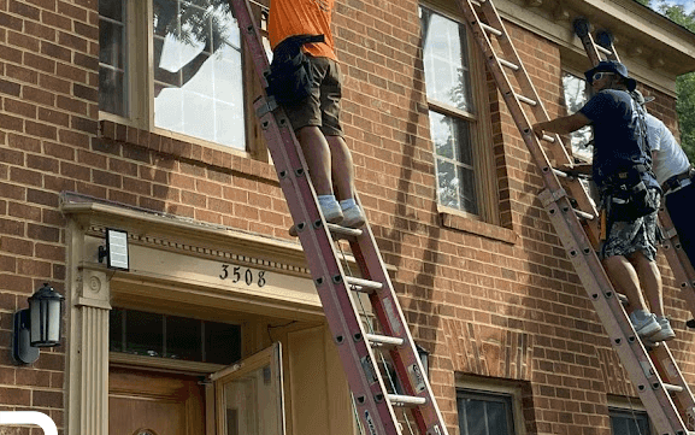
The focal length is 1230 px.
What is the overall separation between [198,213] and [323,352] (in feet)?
4.52

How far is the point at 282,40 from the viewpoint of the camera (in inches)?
282

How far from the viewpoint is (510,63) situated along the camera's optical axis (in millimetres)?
10519

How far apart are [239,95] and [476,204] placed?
9.04 feet

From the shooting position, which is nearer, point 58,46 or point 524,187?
point 58,46

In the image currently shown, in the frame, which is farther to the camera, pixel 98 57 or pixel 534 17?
pixel 534 17

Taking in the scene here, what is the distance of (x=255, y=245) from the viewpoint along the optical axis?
7.42 meters

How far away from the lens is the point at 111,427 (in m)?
7.28

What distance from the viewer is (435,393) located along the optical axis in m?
8.66

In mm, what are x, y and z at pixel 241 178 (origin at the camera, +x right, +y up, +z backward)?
(-663, 242, -7696)

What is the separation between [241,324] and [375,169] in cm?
153

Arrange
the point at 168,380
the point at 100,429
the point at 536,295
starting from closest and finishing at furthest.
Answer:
the point at 100,429
the point at 168,380
the point at 536,295

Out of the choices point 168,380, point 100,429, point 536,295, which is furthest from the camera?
point 536,295

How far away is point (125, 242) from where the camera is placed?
21.9 ft

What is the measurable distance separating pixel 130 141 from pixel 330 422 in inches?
88.6

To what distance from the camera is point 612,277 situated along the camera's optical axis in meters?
8.34

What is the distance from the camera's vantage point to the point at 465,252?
9.41m

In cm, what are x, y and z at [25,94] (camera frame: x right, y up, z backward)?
(-174, 67, -662)

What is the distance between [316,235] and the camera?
643cm

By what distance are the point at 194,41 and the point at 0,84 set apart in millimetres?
1765

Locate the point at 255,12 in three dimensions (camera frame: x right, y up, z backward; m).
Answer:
(-0.58, 1.30, -7.76)

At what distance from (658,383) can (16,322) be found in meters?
3.85

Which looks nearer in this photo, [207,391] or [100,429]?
[100,429]
